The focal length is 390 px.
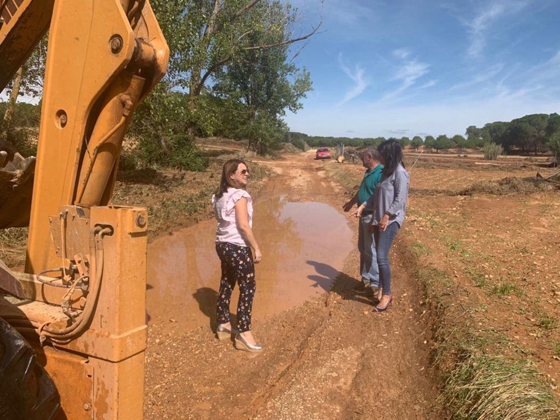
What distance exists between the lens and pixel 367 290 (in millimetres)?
5922

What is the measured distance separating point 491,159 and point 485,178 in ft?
67.6

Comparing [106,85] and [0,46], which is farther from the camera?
[0,46]

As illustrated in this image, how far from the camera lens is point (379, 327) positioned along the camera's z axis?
479cm

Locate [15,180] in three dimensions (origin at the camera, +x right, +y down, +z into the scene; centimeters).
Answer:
(-180, -20, 264)

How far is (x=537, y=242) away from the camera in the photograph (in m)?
7.84

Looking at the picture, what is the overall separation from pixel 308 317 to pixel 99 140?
3.83 metres

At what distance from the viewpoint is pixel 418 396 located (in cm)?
348

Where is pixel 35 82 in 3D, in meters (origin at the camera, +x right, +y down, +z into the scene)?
(-6.75, -3.53, 10.70)

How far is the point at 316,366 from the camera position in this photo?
155 inches

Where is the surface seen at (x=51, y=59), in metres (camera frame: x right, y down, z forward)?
(-1.22, -0.80, 2.07)

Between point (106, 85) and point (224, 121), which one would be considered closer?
point (106, 85)

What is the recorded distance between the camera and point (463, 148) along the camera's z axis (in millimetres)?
64375

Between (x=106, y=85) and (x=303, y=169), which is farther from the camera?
(x=303, y=169)

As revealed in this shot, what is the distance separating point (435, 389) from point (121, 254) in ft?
10.0

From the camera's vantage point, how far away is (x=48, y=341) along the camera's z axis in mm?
1985

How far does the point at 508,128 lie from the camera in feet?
190

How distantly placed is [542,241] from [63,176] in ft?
28.6

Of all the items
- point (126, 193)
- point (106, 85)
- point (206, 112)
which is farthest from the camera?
point (206, 112)

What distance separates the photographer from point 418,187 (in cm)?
1756

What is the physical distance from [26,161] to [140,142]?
45.7 ft

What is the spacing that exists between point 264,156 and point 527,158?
26.8 meters

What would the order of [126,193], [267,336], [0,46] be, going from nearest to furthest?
[0,46]
[267,336]
[126,193]
